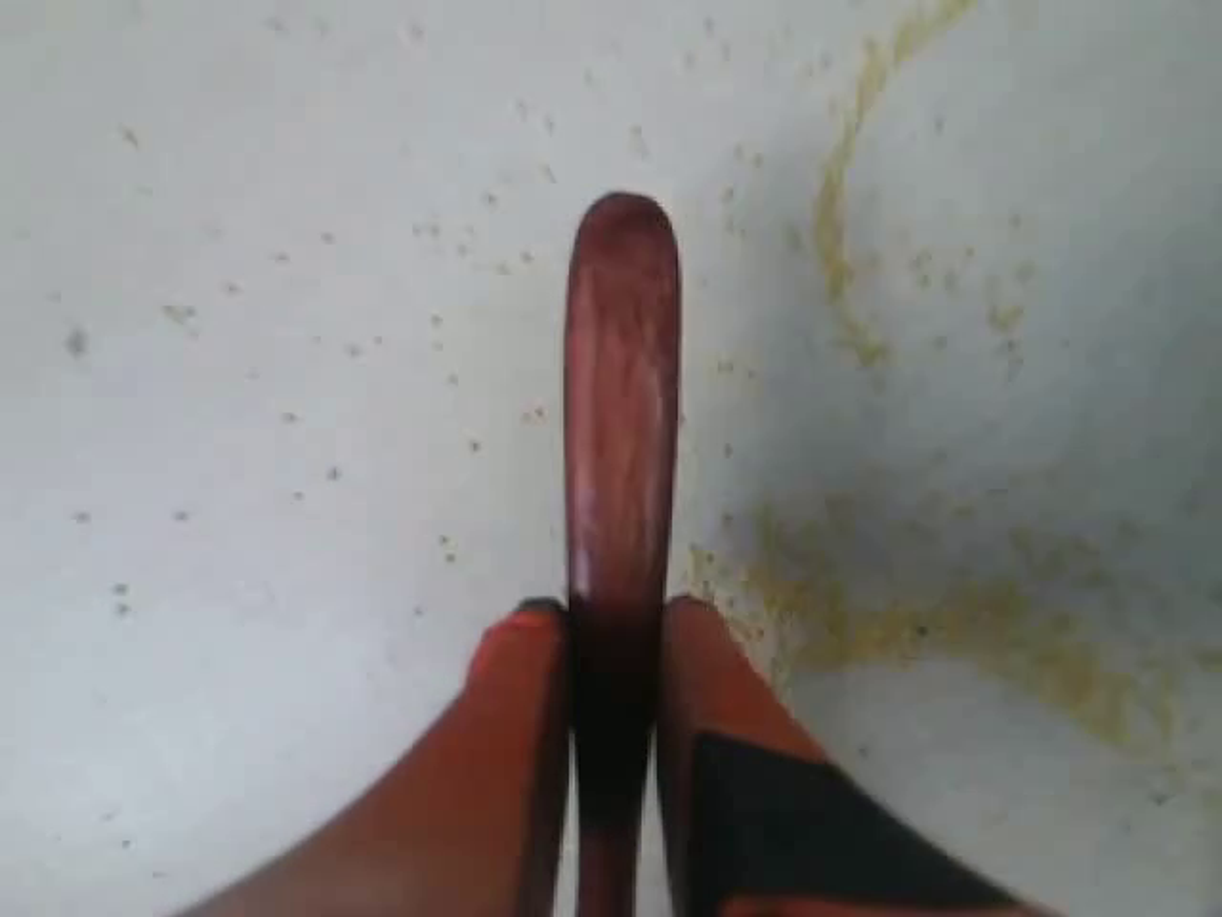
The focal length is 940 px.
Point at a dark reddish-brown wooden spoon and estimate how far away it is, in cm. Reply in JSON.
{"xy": [621, 333], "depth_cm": 9.3}
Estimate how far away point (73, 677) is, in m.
0.16
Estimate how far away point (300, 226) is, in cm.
15.7
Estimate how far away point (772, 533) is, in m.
0.15
